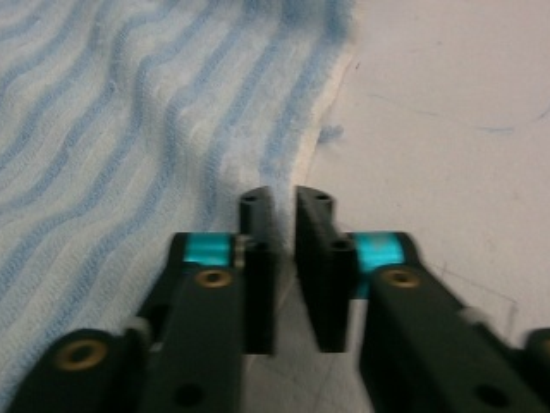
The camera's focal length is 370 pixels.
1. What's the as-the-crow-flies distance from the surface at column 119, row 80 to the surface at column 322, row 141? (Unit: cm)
Best guess: 8.2 centimeters.
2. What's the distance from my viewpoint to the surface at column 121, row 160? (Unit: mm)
Estimated at 112 millimeters.
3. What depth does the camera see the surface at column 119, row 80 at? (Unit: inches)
Estimated at 5.5 inches.
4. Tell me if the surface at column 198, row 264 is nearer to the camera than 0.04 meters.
nope
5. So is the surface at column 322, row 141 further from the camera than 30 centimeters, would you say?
nope
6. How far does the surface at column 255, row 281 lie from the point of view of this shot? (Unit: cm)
7.5 centimeters or so.
